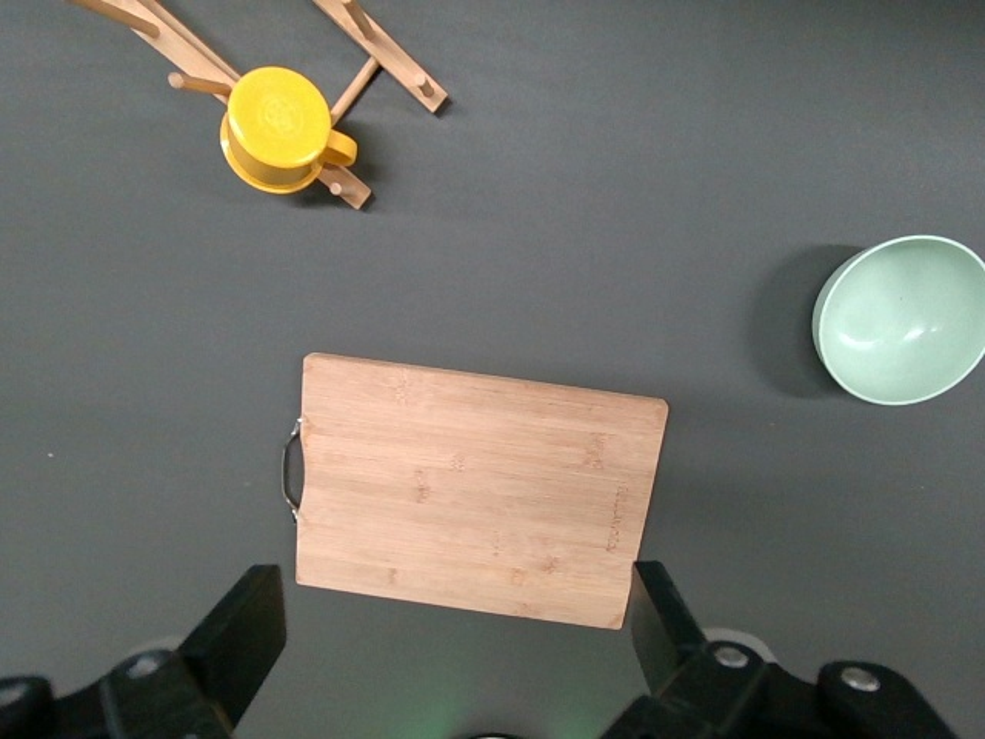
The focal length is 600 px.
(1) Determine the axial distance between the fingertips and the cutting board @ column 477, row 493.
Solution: roughly 39.3cm
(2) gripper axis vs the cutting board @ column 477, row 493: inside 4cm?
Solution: no
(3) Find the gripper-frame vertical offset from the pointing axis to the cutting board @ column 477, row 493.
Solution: 8.3cm down
